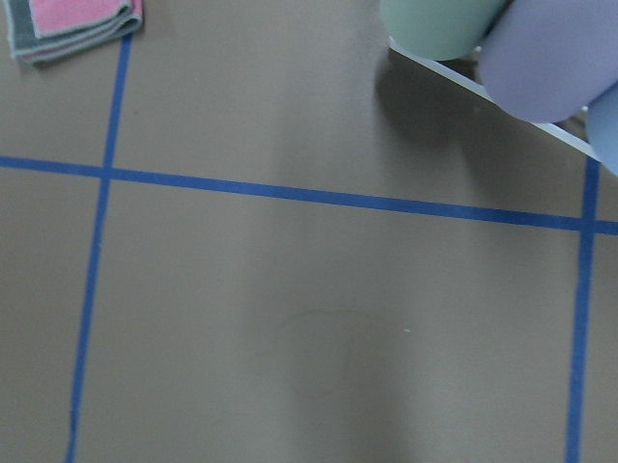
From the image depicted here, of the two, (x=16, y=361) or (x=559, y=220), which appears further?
(x=16, y=361)

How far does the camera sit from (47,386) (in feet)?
1.38

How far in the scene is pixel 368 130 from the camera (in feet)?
1.26

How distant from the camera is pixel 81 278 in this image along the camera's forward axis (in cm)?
41.5

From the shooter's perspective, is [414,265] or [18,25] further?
[18,25]

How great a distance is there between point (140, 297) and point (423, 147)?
28.1 cm

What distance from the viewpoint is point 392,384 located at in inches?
14.19

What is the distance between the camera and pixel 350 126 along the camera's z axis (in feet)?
1.26

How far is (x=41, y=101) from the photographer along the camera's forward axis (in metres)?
0.44

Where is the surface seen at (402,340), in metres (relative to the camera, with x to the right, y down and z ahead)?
(0.075, 0.089, 0.361)

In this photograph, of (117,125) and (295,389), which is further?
(117,125)

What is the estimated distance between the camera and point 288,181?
37.9 centimetres

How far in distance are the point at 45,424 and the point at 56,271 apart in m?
0.14

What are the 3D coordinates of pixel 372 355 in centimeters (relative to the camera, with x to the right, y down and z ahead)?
(5.2, 10.4, 36.7)

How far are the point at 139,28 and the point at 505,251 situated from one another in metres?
0.39

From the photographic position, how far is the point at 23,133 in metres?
0.45

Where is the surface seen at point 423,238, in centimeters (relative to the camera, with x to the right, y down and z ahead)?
(9.3, 0.7, 36.5)

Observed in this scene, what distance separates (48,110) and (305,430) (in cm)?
38.7

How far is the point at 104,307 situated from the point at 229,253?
0.14 metres

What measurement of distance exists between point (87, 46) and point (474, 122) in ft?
1.15

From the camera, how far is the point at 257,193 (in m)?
0.38
